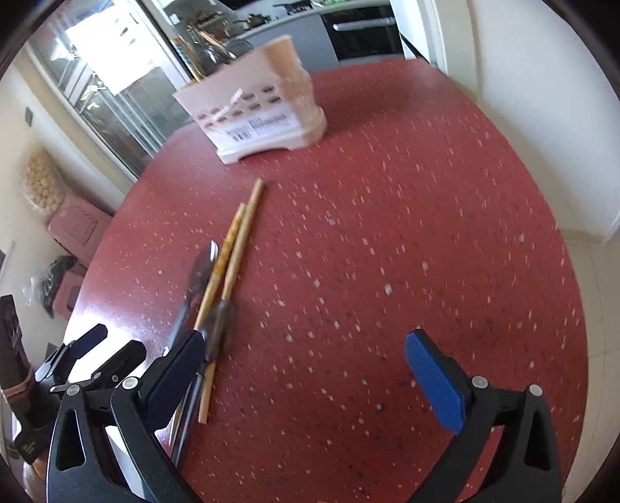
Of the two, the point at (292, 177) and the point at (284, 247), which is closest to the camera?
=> The point at (284, 247).
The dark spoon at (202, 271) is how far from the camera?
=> About 20 cm.
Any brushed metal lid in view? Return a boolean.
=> False
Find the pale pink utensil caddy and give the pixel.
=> (264, 116)
